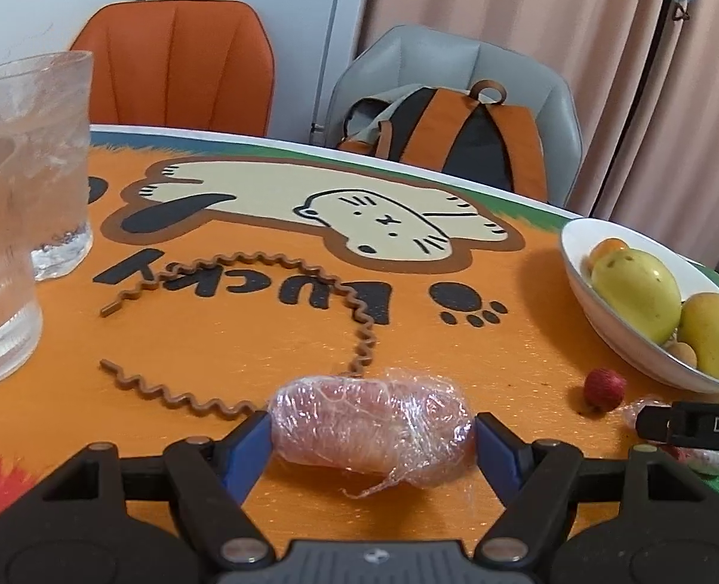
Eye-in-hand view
Q1. Check whether the distance from the camera to point (659, 254) is below 0.2 m. Write 1 for yes and 0 for no.
A1. 0

Q2. point (530, 290) or point (596, 123) nearer to camera
Tell me briefly.
A2. That would be point (530, 290).

Q3. closer to camera: point (715, 443) or point (461, 296)? Tell me briefly.
A3. Point (715, 443) is closest.

Q4. Give the depth of point (294, 236) relative to the camera. A rough figure will do. Tell me briefly.
A4. The camera is 0.31 m from point (294, 236).

Q5. Find out if point (418, 508) is farther than 0.069 m from the camera
Write 1 for yes and 0 for no.
A5. 1

